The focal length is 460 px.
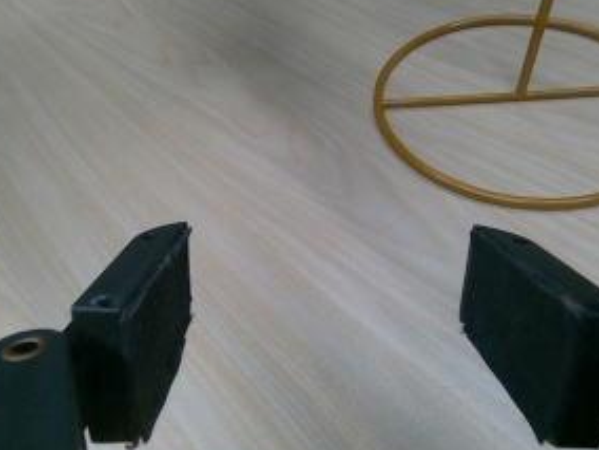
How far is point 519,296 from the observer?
0.084 meters

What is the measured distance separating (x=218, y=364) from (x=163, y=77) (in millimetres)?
214

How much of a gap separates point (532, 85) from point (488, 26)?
65mm

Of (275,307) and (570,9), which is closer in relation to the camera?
(275,307)

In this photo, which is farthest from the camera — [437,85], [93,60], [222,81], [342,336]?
[93,60]

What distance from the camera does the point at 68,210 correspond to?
0.251 metres

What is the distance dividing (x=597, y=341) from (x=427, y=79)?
240mm

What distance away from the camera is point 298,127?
269 millimetres

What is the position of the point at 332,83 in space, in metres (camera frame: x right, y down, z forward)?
(0.020, -0.089, 0.290)

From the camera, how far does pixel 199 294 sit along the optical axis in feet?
0.690

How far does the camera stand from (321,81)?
0.959ft

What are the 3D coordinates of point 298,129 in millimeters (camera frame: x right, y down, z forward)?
(-1, -56, 268)

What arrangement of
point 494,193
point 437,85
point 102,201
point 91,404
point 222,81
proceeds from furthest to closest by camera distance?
point 222,81 → point 437,85 → point 102,201 → point 494,193 → point 91,404

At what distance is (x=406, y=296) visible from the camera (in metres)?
0.199

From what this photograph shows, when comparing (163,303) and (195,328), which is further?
(195,328)

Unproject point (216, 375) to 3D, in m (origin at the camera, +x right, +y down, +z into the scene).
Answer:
(-0.034, 0.061, 0.187)

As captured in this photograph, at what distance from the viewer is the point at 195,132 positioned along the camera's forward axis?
27.8cm

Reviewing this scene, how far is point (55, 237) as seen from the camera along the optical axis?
9.46 inches

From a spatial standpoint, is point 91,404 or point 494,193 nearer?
point 91,404

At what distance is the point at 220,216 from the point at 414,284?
0.334ft

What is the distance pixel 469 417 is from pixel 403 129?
5.97 inches

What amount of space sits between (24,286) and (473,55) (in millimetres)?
290

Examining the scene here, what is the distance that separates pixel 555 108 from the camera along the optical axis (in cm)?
25.5
